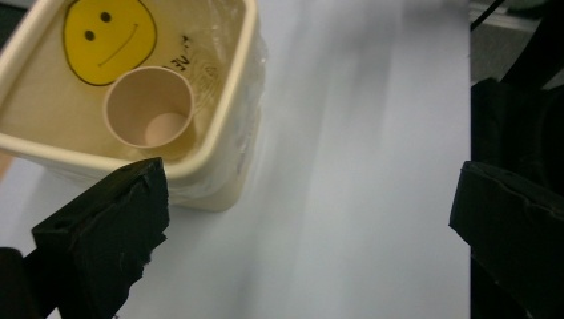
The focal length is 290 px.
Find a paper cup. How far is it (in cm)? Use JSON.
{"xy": [149, 106], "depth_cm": 28.9}
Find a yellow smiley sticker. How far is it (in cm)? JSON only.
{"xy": [111, 32], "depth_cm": 25.2}
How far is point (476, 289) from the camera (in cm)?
26.8
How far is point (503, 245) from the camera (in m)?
0.072
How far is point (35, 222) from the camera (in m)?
0.299
